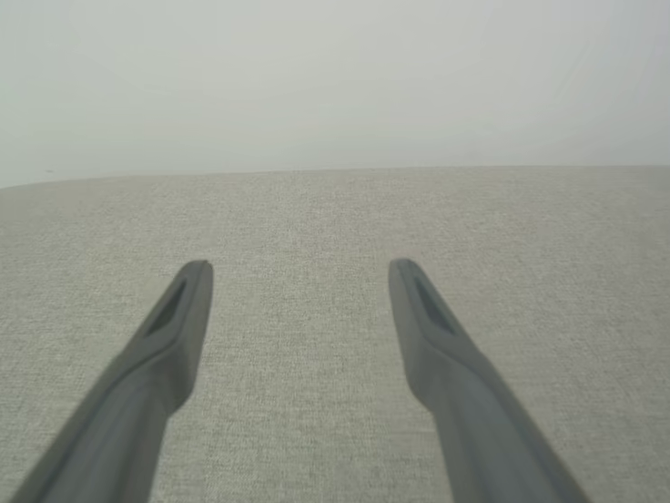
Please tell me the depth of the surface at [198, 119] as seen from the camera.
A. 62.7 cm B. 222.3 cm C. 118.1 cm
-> A
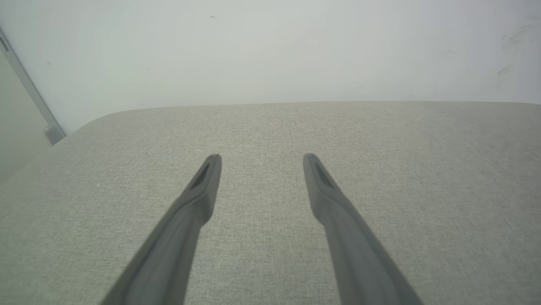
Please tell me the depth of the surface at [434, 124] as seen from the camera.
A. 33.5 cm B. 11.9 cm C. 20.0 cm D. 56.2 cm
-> A
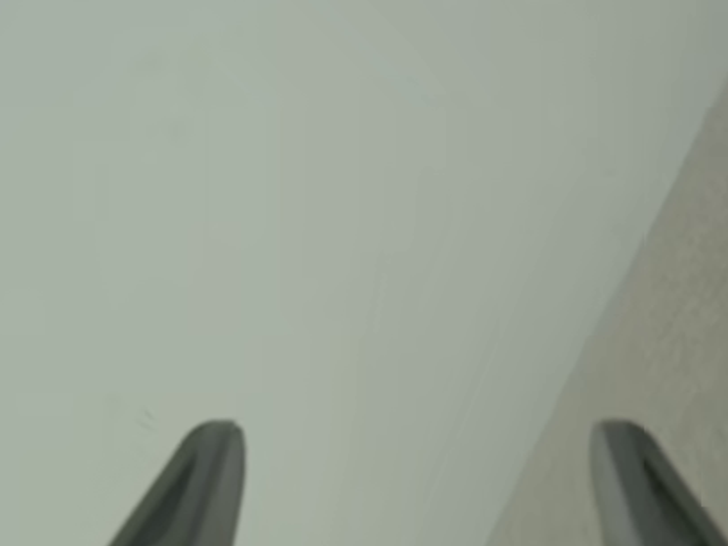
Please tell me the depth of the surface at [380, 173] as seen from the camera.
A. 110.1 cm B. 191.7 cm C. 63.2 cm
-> C
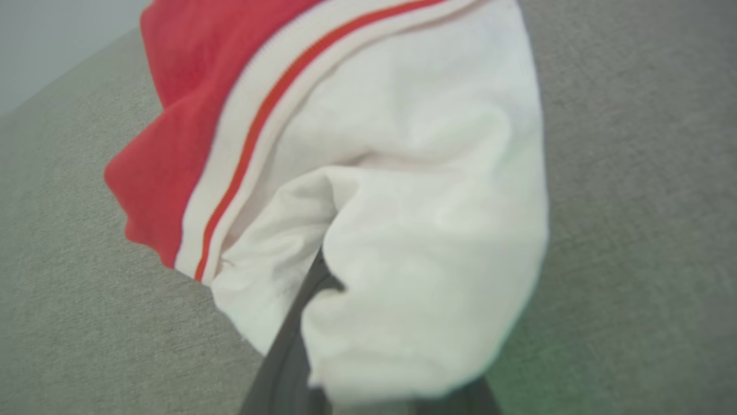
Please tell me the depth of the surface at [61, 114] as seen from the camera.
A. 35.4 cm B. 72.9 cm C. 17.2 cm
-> C
